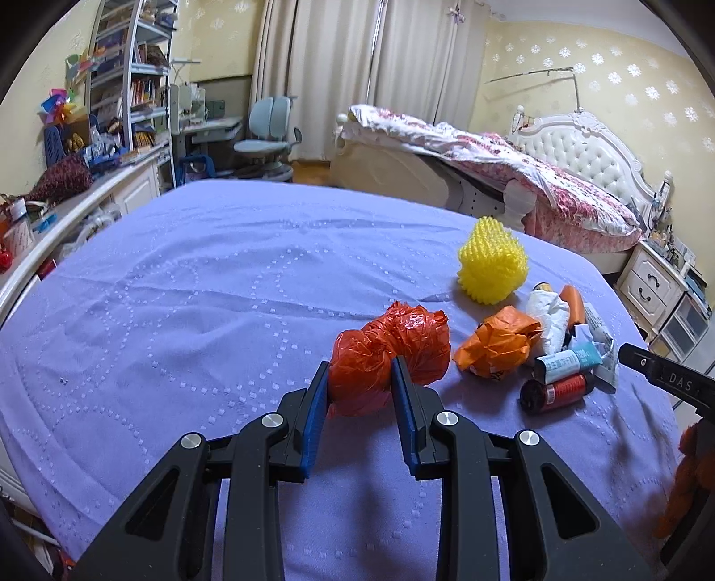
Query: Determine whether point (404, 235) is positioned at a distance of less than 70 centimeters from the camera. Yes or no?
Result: yes
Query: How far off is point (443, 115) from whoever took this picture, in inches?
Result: 99.1 inches
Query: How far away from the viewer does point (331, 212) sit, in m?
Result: 0.334 meters
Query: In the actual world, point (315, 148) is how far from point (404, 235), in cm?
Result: 267.0 centimeters
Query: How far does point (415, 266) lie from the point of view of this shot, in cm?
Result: 26.0 centimeters
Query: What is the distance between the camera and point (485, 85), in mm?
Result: 2318 millimeters
